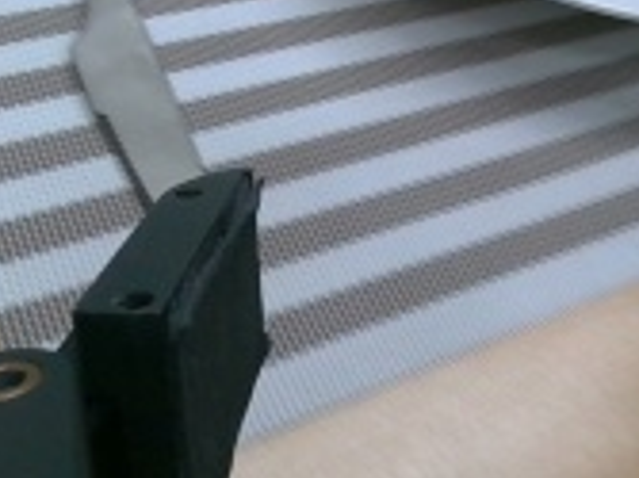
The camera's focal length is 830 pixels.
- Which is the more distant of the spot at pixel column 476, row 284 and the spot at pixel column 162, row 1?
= spot at pixel column 162, row 1
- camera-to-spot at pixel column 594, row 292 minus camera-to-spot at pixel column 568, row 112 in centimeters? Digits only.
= -3.6
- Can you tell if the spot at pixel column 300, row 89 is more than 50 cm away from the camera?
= No.
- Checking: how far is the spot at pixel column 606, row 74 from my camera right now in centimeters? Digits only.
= 25.3
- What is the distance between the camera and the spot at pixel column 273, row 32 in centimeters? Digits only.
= 24.6
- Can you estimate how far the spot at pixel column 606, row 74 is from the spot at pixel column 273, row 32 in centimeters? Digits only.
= 10.4
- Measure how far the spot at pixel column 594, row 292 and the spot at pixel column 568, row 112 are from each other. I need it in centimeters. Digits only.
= 6.3
